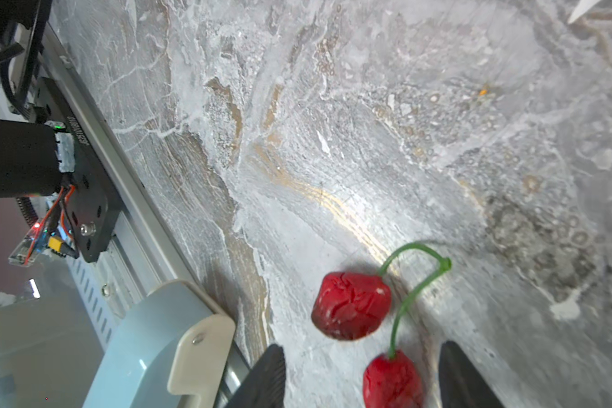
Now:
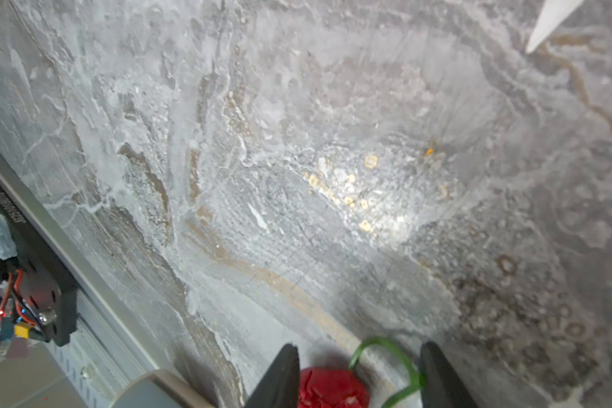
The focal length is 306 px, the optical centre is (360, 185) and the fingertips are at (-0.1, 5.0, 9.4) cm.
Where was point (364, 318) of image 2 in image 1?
[401, 231]
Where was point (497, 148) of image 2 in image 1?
[536, 91]
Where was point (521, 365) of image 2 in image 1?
[532, 270]
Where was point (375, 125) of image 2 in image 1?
[442, 71]
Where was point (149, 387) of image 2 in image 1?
[180, 287]
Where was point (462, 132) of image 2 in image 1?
[511, 78]
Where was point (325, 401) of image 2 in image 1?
[357, 288]
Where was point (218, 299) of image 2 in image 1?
[266, 217]
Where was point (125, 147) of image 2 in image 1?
[214, 80]
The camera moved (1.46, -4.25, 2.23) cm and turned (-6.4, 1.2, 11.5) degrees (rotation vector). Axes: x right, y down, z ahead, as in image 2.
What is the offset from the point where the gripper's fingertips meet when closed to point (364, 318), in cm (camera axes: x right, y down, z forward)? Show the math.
In image 1: (401, 231)
Lens distortion: small
With the camera's turn undone = (401, 231) rotated by (6.4, -1.2, -11.5) degrees = (399, 188)
Disparity in y = 188 - 318 = -130 px
Pixels from centre = 188 - 185 = 3 px
Depth = (focal length * move down - pixels from centre * move ahead) / disparity = (306 * (-4.25) - 3 * 2.23) / (-130) = (-1300.5 - 6.69) / (-130) = -1307.19 / (-130) = 10.1 cm
Right of the camera ~ 0.2 cm
Down from the camera ~ 4.1 cm
From the fingertips = (right, down, depth) - fingertips = (0.2, 4.1, 10.1) - (-0.1, 5.0, 9.4) = (0.3, -0.9, 0.7) cm
Between the fingers? maybe
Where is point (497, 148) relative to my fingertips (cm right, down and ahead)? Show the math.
In image 1: (536, 91)
Lens distortion: small
With the camera's turn undone = (536, 91) rotated by (6.4, -1.2, -11.5) degrees = (509, 19)
Disparity in y = 19 - 148 = -129 px
Pixels from centre = 19 - 185 = -166 px
Depth = (focal length * move down - pixels from centre * move ahead) / disparity = (306 * (-4.25) - (-166) * 2.23) / (-129) = (-1300.5 - (-370.18)) / (-129) = -930.32 / (-129) = 7.2 cm
Right of the camera = (x - centre x) * depth / focal length = (497 - 360) * 7.2 / 306 = 3.2 cm
Down from the camera = (y - centre y) * depth / focal length = (148 - 185) * 7.2 / 306 = -0.9 cm
From the fingertips = (right, down, depth) - fingertips = (3.2, -0.9, 7.2) - (-0.1, 5.0, 9.4) = (3.3, -5.9, -2.2) cm
Between the fingers? no
